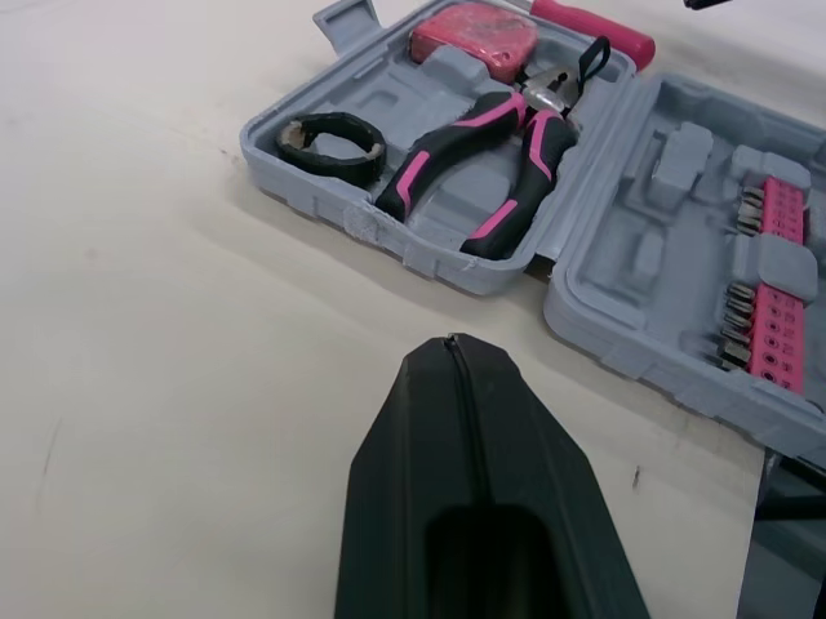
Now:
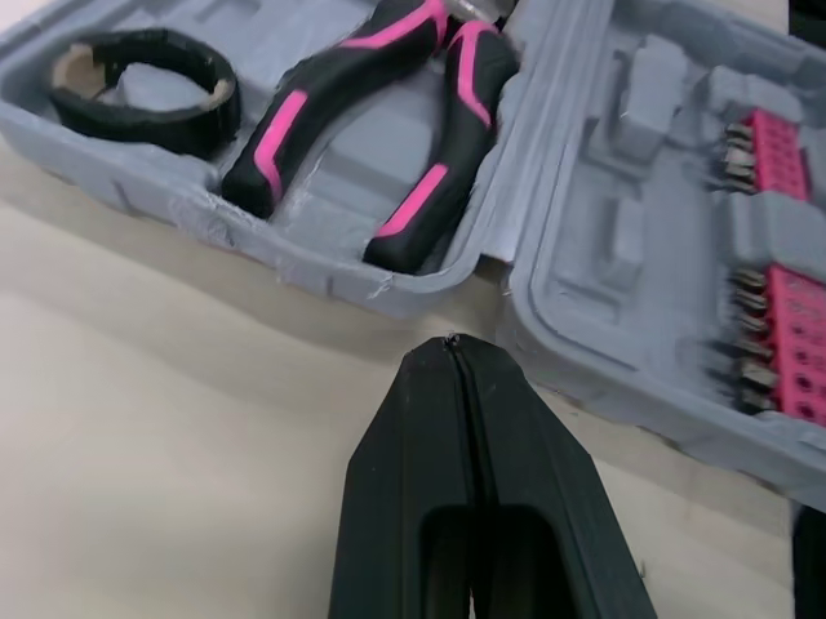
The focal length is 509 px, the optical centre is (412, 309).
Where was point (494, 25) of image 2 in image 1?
[560, 113]
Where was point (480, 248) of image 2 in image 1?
[535, 250]
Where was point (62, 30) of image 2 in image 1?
[287, 113]
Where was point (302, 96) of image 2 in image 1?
[426, 154]
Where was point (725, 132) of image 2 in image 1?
[742, 193]
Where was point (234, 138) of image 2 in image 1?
[378, 180]
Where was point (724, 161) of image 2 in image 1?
[737, 213]
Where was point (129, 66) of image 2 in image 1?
[319, 134]
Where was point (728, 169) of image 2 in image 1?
[739, 219]
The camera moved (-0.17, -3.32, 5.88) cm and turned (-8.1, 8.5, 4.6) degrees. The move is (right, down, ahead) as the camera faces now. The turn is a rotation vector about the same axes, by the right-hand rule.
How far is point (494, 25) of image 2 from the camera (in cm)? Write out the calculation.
Match in image 1: (560, 113)
Lens distortion: small
Without the rotation = (560, 113) rotated by (8.1, -8.5, -4.6) degrees = (469, 24)
Disparity in x = 469 - 494 = -25 px
Pixels from centre = 469 - 412 = 57 px
Depth = (focal length × move right - pixels from centre × move ahead) / disparity = (509 × (-0.17) - 57 × 5.88) / (-25) = (-86.53 - 335.16) / (-25) = -421.69 / (-25) = 16.9 cm
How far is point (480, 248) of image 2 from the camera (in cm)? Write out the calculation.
Match in image 1: (535, 250)
Lens distortion: small
Without the rotation = (535, 250) rotated by (8.1, -8.5, -4.6) degrees = (452, 171)
Disparity in y = 171 - 248 = -77 px
Pixels from centre = 171 - 309 = -138 px
Depth = (focal length × move down - pixels from centre × move ahead) / disparity = (509 × (-3.32) - (-138) × 5.88) / (-77) = (-1689.88 - (-811.44)) / (-77) = -878.44 / (-77) = 11.4 cm
